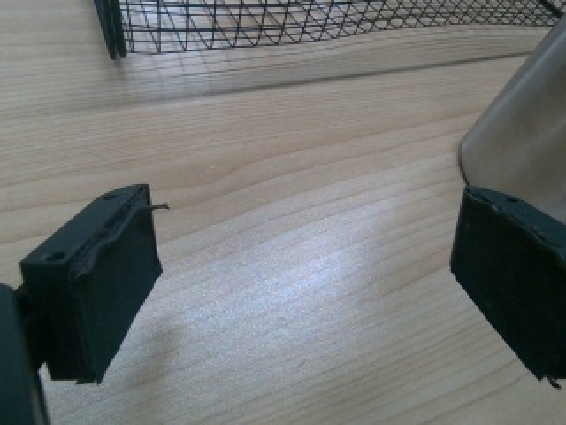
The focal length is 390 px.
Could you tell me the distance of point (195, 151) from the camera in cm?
17.0

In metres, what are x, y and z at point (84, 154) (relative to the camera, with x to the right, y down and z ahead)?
(-0.083, -0.024, 0.158)

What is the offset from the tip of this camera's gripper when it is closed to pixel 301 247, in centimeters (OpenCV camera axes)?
(-0.2, 1.2, 4.1)

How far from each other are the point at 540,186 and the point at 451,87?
99mm

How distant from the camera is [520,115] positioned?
6.24 inches

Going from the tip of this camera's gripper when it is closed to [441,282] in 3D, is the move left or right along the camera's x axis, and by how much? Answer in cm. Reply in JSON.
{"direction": "right", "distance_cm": 5.5}

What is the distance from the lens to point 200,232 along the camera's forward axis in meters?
0.149

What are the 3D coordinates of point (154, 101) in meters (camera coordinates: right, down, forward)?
(-0.061, -0.052, 0.182)

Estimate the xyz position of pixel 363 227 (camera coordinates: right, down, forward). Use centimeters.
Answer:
(3.4, 0.6, 16.3)

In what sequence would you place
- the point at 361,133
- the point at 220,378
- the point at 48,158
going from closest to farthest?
the point at 220,378 < the point at 48,158 < the point at 361,133

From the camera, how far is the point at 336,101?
20.5cm

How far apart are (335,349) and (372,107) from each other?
132mm

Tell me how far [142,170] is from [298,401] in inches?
4.20

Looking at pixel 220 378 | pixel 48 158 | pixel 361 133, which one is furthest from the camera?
pixel 361 133

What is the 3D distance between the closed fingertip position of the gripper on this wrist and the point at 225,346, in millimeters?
53

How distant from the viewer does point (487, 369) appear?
5.46 inches

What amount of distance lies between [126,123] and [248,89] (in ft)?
0.207

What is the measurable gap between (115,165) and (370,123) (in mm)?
126

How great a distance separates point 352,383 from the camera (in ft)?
0.419

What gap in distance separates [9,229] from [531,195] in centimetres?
20.5

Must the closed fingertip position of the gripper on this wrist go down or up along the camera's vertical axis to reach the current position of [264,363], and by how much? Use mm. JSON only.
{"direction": "down", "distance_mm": 48}

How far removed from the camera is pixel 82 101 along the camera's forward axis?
17.4 centimetres

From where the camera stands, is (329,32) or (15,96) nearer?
(15,96)

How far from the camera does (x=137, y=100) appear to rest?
0.180 m

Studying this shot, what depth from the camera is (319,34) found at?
237 millimetres

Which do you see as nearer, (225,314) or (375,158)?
(225,314)
